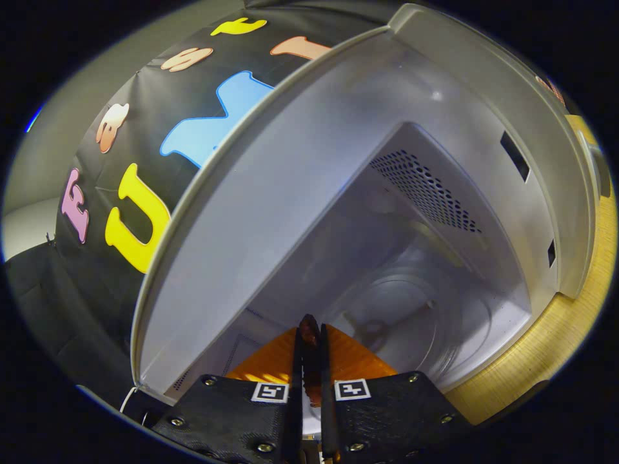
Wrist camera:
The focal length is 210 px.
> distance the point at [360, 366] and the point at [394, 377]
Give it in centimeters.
About 2.1cm
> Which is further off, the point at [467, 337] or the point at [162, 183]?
The point at [162, 183]
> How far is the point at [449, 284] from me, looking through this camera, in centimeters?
About 17.5cm
